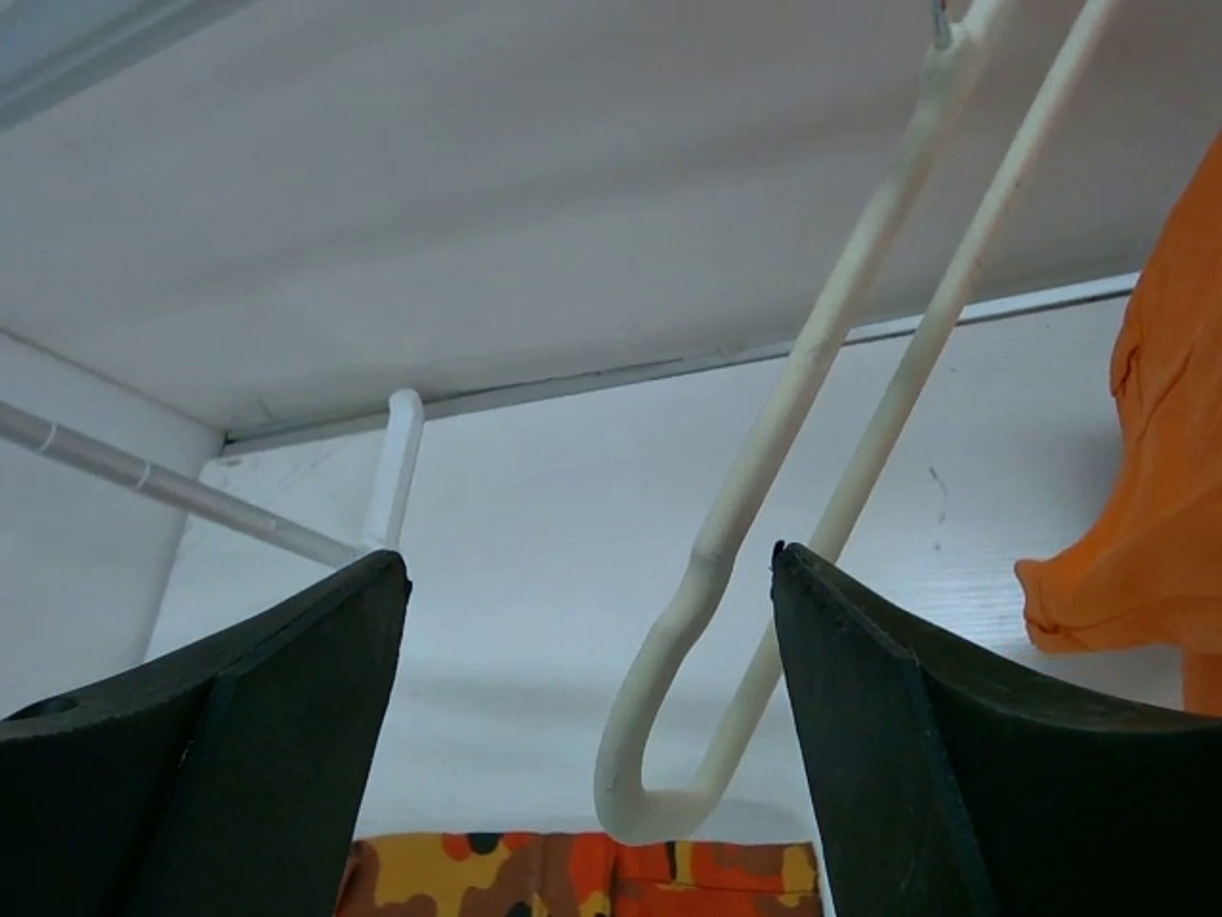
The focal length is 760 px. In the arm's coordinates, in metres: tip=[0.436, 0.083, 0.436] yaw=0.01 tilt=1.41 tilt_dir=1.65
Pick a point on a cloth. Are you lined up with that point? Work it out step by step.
Cloth: pixel (1138, 581)
Spot straight below the gripper: (902, 785)
Offset right in the picture ≈ 0.119 m
Offset up in the picture ≈ 0.034 m
Picture right, in the arm's axes = (cos(yaw), sin(yaw)) = (cos(0.01), sin(0.01)) = (1.000, 0.010)
Picture up, in the arm's axes = (-sin(yaw), cos(yaw)) = (-0.010, 1.000)
Move = offset right × picture right + offset up × picture up = 0.119 × (1.000, 0.010) + 0.034 × (-0.010, 1.000) = (0.119, 0.035) m
New position = tip + move = (0.436, 0.083) + (0.119, 0.035) = (0.555, 0.118) m
Length of the move = √(0.119² + 0.035²) = 0.124 m
Lined up (within 0.02 m)? 0.124 ≥ 0.02, so no
